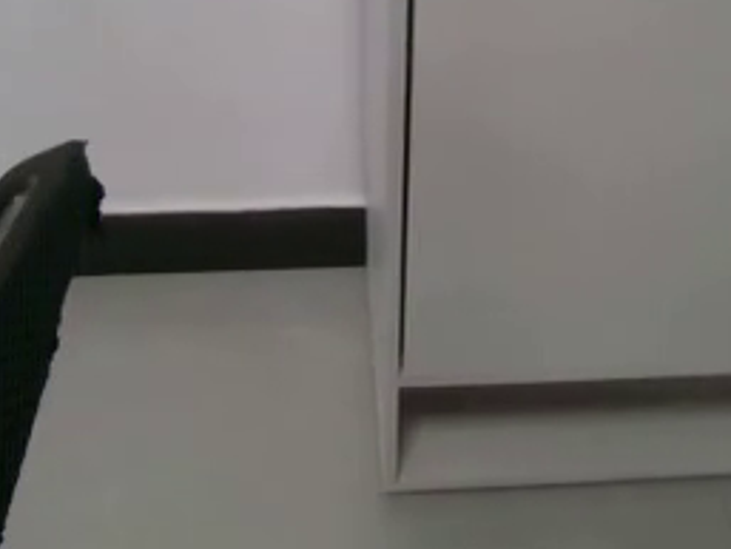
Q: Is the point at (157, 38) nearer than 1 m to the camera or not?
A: Yes
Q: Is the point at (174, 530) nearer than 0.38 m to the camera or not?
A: No
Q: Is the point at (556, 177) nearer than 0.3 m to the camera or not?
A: No
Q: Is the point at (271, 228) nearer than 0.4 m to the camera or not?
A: No
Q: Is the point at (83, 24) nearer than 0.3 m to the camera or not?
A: No
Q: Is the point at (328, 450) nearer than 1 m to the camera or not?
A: Yes
